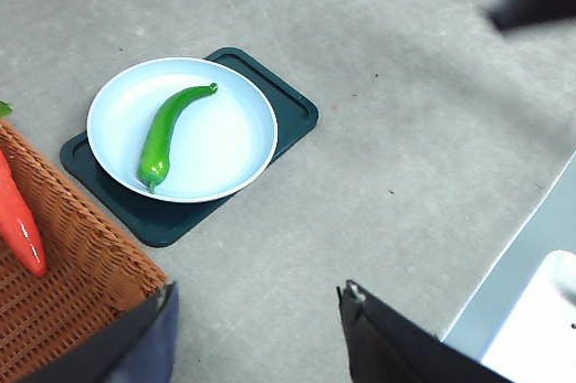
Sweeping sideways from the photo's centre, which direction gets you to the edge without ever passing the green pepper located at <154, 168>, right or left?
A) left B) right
B
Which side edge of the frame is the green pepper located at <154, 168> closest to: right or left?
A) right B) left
B
